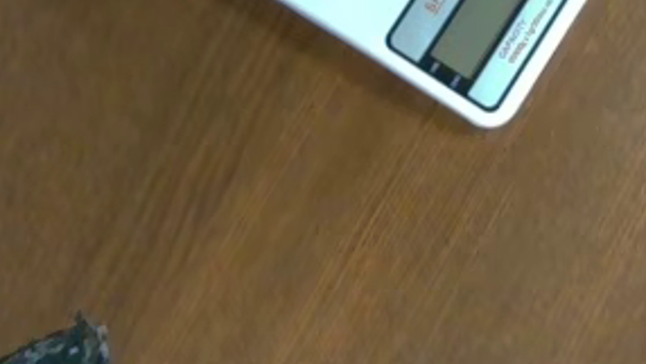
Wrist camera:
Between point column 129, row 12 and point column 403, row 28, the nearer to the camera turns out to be point column 403, row 28.
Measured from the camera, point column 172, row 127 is 34.5 cm away.
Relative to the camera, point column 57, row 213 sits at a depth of 35.4 cm.
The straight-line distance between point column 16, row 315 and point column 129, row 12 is 14.2 cm.
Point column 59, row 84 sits 35.8 cm from the camera.
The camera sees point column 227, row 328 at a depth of 33.5 cm.
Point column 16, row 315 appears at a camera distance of 35.5 cm.
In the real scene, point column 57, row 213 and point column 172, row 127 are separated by 6.3 cm, point to point.
